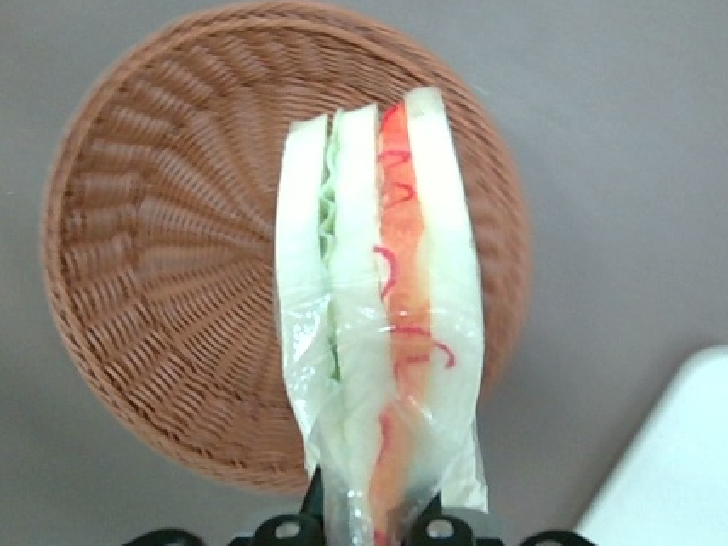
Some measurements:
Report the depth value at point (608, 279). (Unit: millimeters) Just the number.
421
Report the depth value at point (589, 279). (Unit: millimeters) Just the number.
422
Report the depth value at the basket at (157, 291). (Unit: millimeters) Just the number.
455
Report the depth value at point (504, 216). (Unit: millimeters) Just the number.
373
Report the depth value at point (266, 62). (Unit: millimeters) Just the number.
408
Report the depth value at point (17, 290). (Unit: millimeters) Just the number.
481
